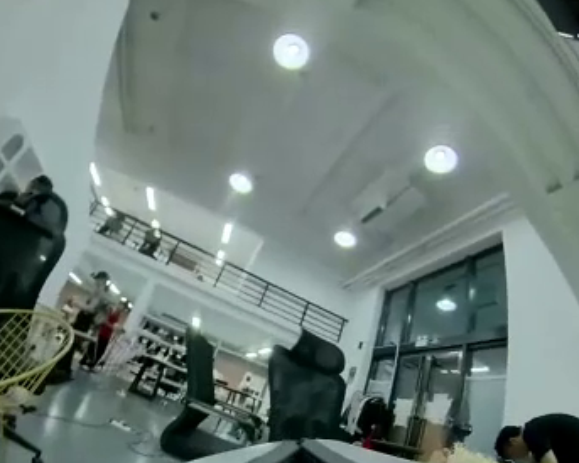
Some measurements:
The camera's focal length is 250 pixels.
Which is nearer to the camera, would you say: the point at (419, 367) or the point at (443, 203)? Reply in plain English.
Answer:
It's the point at (419, 367).
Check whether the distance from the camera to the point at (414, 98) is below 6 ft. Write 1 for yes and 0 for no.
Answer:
0
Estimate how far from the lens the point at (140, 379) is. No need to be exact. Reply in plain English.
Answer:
The camera is 12 ft from the point at (140, 379).
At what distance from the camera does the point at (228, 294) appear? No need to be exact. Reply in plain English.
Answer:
Roughly 18 ft.
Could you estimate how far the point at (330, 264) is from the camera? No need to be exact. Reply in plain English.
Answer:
Roughly 24 ft.
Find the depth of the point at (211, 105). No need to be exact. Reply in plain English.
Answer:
That's 18 ft.
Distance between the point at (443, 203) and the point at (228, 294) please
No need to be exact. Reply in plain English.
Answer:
About 16 ft, straight-line.
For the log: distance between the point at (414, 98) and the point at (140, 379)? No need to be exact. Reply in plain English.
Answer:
Around 22 ft.
